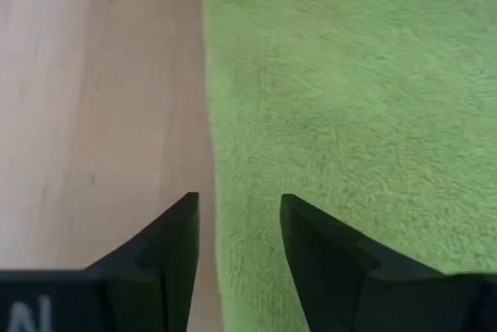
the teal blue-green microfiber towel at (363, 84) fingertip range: 0.086 metres
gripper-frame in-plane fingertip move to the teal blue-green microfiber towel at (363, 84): right 0.058 metres / up 0.040 metres
